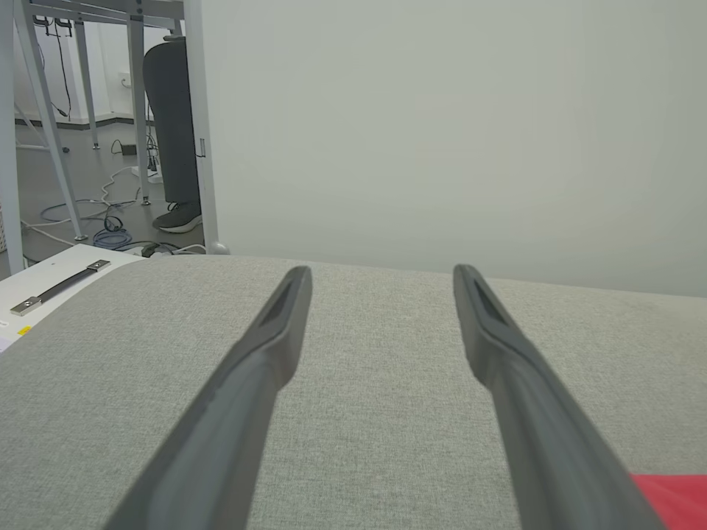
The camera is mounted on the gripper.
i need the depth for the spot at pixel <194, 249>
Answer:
about 1203 millimeters
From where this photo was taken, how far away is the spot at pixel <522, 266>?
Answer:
about 734 millimeters
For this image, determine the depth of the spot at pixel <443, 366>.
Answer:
about 329 millimeters
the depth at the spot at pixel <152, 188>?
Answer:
about 1654 millimeters
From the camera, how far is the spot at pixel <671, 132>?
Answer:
about 580 millimeters
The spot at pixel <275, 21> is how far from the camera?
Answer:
about 559 millimeters
